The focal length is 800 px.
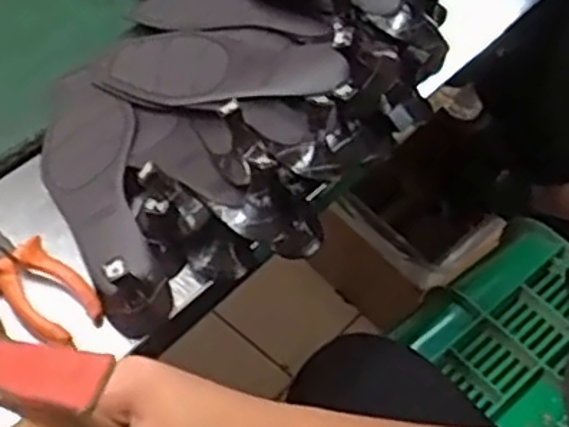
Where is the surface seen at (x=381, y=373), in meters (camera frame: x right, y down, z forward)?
(0.086, 0.141, 0.710)

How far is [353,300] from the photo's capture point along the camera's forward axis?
1542 millimetres

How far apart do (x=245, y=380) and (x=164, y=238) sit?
35.03 inches

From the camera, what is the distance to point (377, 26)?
2.222ft

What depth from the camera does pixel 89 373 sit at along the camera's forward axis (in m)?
0.291

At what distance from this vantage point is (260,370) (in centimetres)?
146.0

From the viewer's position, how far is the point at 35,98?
2.433ft

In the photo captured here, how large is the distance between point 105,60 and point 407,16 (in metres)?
0.274

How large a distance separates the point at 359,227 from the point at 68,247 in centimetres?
78.0

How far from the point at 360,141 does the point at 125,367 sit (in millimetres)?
325

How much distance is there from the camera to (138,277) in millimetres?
576

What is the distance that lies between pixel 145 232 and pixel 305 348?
0.932 meters

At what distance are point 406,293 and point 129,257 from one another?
975mm

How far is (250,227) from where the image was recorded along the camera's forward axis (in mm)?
571

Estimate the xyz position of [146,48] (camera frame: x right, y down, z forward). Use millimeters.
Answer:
(-123, -148, 719)

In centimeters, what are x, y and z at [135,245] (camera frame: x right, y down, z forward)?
(-11.0, 2.4, 59.5)

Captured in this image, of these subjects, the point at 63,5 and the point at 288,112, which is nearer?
the point at 288,112

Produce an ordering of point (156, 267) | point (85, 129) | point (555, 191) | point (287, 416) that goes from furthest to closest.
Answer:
point (555, 191), point (85, 129), point (156, 267), point (287, 416)

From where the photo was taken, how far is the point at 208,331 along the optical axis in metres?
1.447

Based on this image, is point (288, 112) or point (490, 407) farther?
point (490, 407)

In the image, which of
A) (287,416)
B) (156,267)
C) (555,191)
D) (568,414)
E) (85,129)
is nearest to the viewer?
(287,416)

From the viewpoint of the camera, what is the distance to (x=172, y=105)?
657 millimetres

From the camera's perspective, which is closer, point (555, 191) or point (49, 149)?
point (49, 149)
